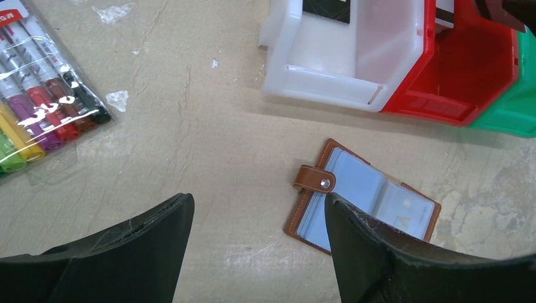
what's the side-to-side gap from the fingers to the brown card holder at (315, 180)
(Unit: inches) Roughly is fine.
right 2 in
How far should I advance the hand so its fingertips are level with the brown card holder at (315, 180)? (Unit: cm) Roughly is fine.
7 cm
